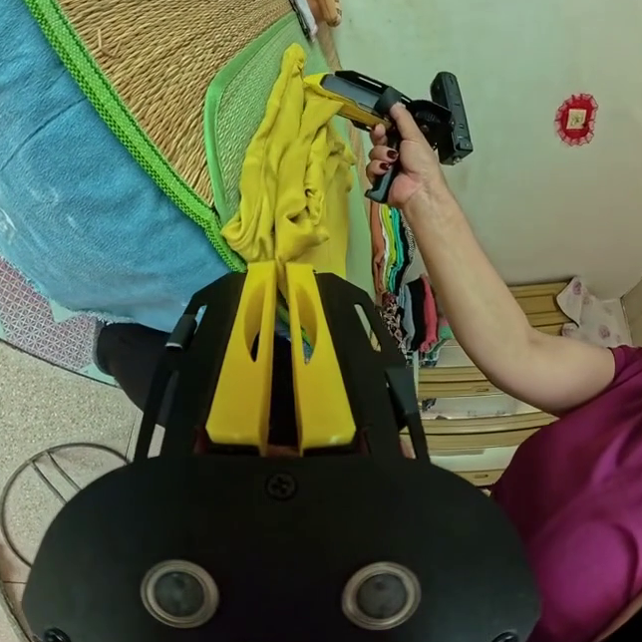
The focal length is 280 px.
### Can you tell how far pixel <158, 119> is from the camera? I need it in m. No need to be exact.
0.13 metres

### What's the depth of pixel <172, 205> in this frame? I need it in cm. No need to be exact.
17 centimetres

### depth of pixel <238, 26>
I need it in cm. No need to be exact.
21 centimetres

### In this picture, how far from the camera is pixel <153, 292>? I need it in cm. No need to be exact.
25 centimetres

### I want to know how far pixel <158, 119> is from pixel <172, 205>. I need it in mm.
63 millimetres

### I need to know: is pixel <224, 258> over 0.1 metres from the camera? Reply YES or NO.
YES

